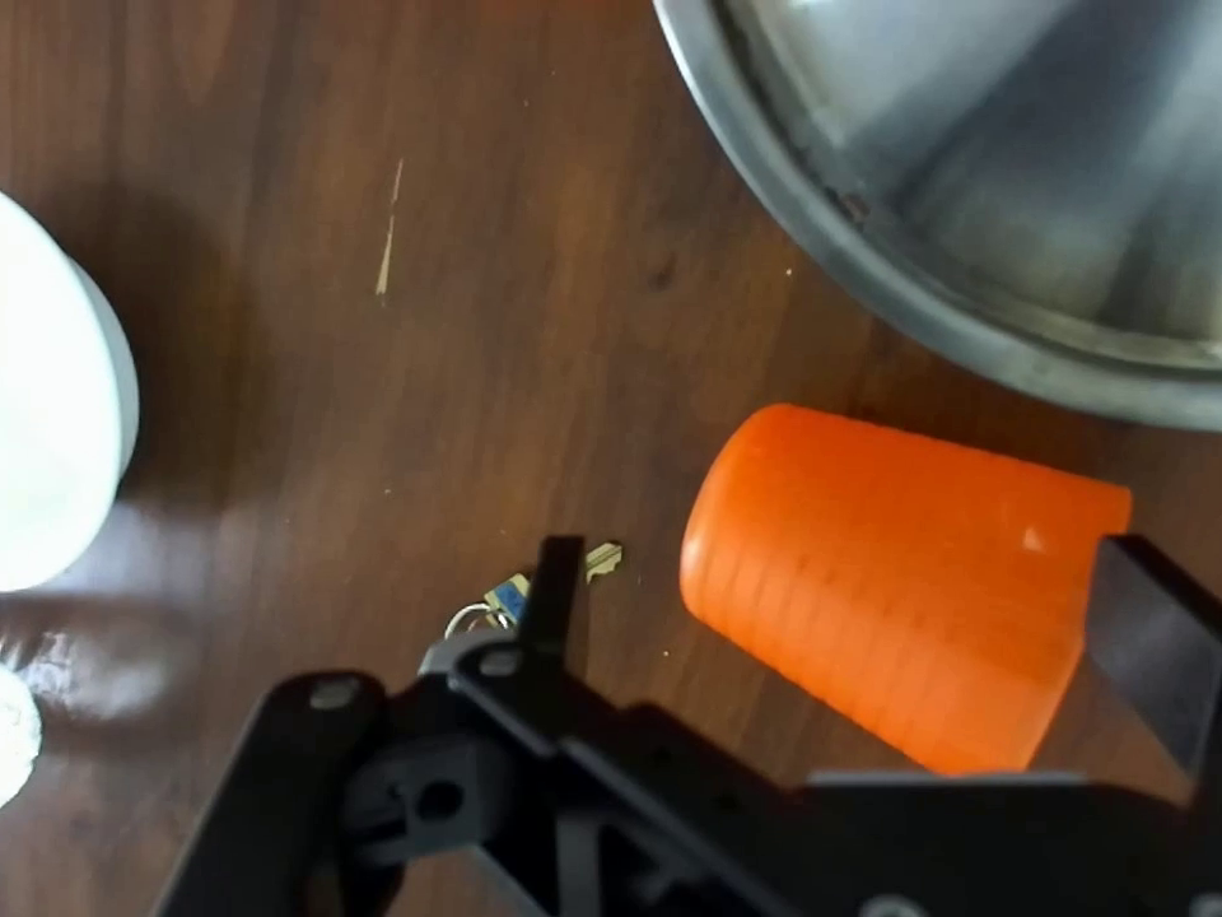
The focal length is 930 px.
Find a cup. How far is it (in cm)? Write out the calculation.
Pixel: (901, 585)
Edges: (839, 712), (938, 439)
Size in pixels = sqrt((938 - 839)^2 + (712 - 439)^2) = 290 px
True size: about 6.6 cm
Distance from the camera = focal length * true size / size in pixels = 930 * 6.6 / 290 = 21.2 cm
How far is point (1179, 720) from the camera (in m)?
0.13
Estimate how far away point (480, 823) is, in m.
0.12
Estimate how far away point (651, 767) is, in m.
0.09
